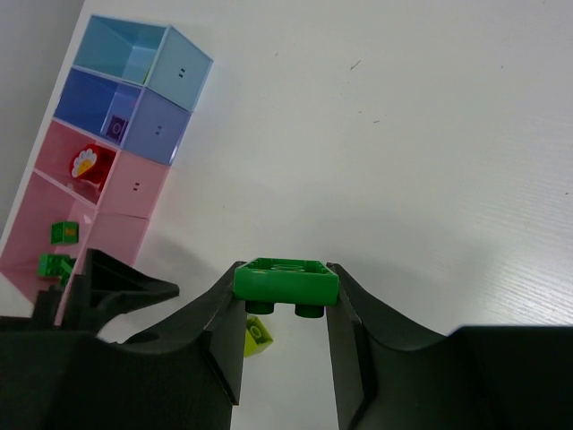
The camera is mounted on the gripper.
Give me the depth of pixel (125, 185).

Somewhere near 414 mm.

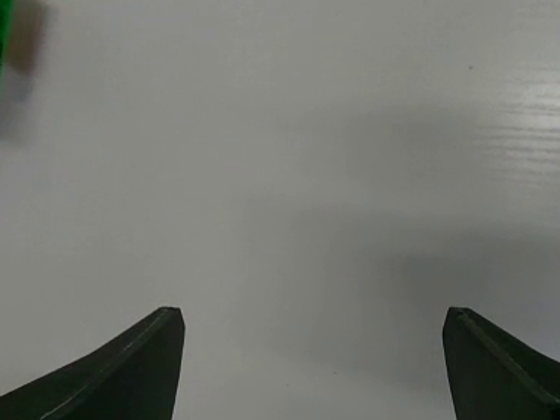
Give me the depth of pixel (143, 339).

Somewhere near 119 mm.

